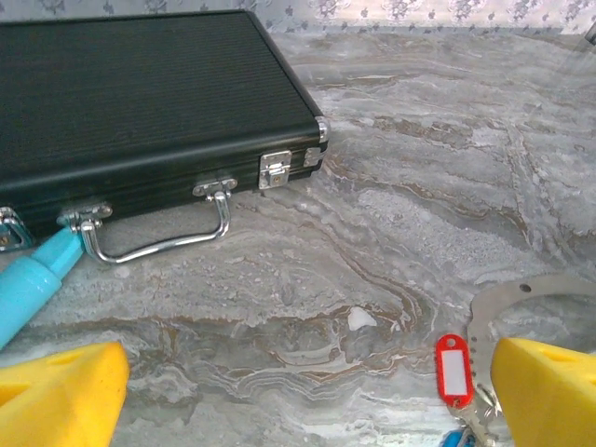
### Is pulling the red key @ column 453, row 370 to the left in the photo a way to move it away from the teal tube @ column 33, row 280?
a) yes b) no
b

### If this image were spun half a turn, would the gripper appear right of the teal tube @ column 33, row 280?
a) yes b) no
b

